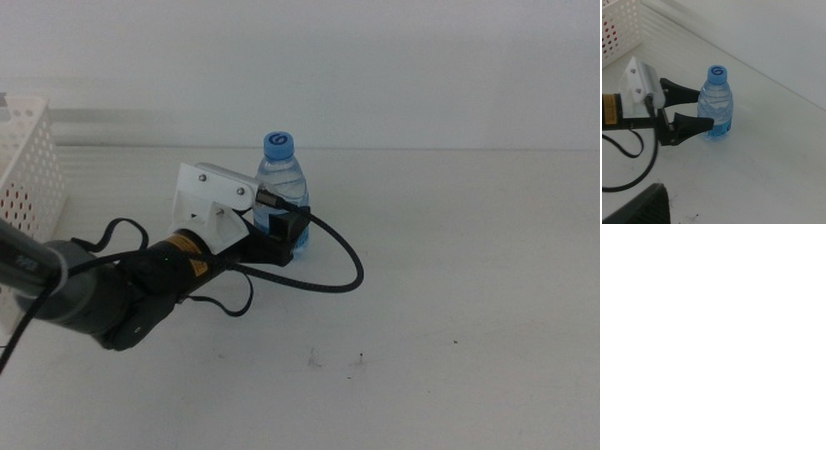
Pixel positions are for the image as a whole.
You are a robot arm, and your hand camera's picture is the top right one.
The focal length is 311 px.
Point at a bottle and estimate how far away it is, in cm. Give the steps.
Position in the image: (716, 103)
Edge pixels: (698, 101), (732, 101)
Size in the image = 732 - 698 = 34 px
Actual size ≈ 6.1 cm
Depth = focal length × actual size / size in the image = 311 × 6.1 / 34 = 55.8 cm
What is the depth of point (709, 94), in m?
0.524
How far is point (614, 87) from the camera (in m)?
0.660
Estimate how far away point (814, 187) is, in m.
0.589
